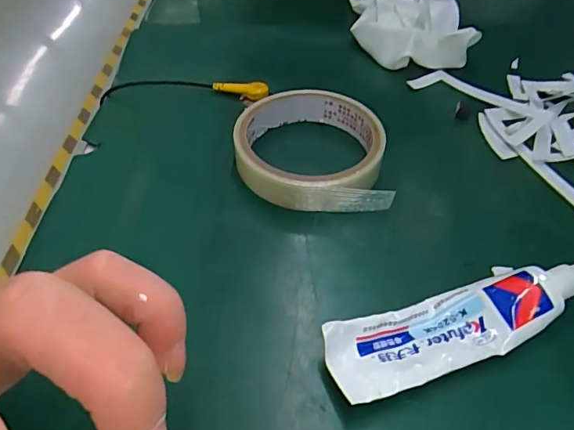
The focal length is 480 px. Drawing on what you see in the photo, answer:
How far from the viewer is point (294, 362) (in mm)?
213

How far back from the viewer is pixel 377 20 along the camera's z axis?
1.264ft

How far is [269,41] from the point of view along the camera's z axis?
0.43 metres

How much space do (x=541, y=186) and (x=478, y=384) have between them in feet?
0.48

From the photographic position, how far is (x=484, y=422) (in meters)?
0.20

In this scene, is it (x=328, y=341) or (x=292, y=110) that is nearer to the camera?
(x=328, y=341)

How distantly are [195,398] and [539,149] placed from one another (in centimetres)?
26.0

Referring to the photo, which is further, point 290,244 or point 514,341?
point 290,244

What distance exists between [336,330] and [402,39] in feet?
0.85

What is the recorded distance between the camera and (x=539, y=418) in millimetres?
195

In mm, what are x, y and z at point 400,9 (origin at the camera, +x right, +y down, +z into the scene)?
(92, -167, 390)

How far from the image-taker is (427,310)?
226 millimetres

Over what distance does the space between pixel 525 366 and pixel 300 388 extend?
0.320ft

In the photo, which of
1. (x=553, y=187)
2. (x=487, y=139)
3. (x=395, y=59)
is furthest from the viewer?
(x=395, y=59)

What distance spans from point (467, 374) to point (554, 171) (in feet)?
0.54

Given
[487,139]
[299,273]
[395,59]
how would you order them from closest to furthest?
[299,273] < [487,139] < [395,59]

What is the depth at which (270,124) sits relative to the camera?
0.33 m

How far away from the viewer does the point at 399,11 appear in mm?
387

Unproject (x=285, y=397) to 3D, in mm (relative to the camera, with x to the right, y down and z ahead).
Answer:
(-1, 77, 203)

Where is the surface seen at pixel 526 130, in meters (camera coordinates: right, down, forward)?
(0.158, -0.056, 0.317)

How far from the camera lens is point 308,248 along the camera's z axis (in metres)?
0.26

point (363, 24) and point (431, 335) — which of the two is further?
point (363, 24)

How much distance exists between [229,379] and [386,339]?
2.80 inches
